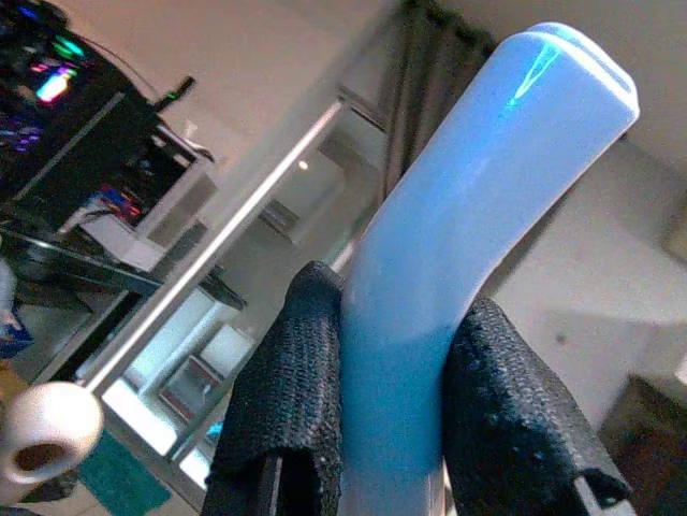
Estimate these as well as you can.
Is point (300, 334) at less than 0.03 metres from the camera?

no

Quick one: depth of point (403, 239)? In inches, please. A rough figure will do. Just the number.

3

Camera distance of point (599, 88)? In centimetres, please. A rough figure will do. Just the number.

7

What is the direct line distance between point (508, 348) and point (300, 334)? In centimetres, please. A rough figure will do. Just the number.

3

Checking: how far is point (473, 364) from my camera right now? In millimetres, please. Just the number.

65

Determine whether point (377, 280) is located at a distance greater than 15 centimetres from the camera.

no

